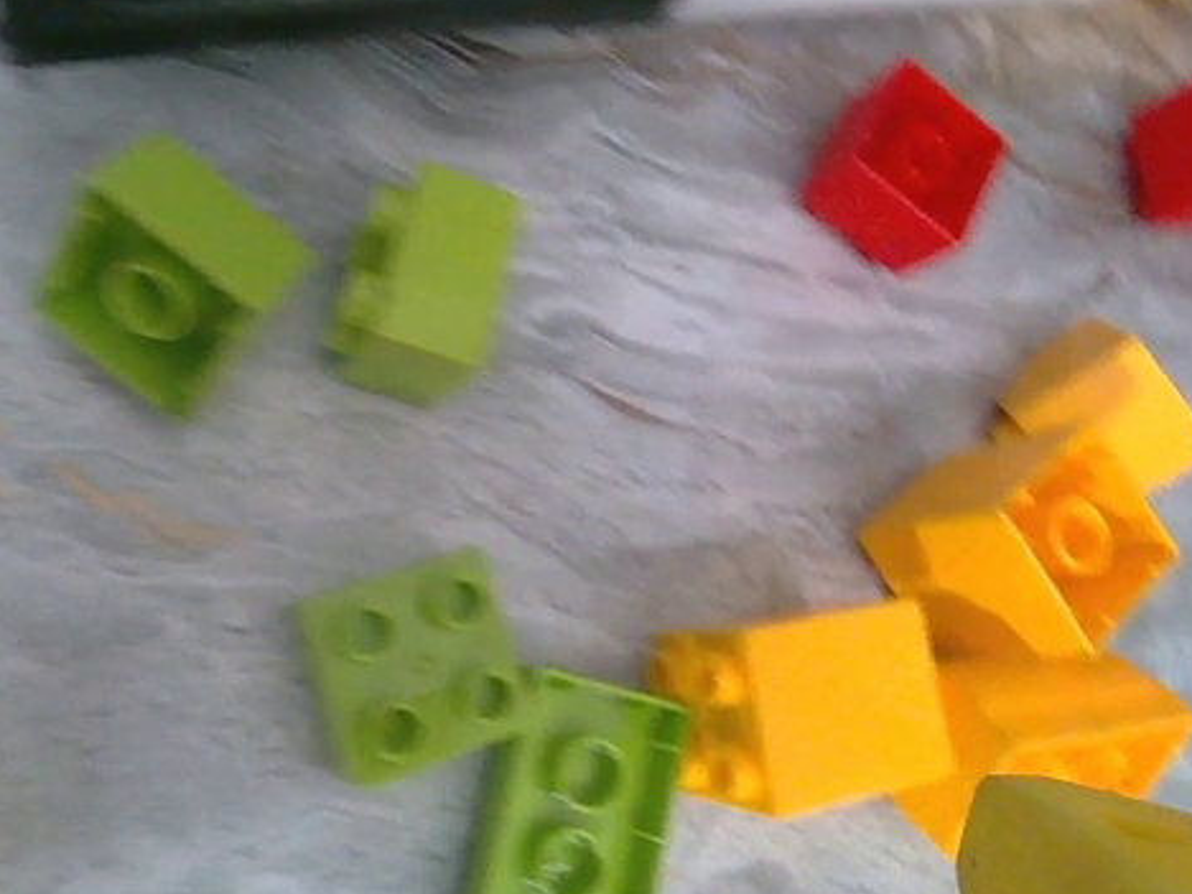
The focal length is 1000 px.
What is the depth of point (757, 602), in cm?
20.6
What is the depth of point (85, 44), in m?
0.153
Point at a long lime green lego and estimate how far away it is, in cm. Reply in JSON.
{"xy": [561, 864], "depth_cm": 17.5}
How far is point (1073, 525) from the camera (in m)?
0.185
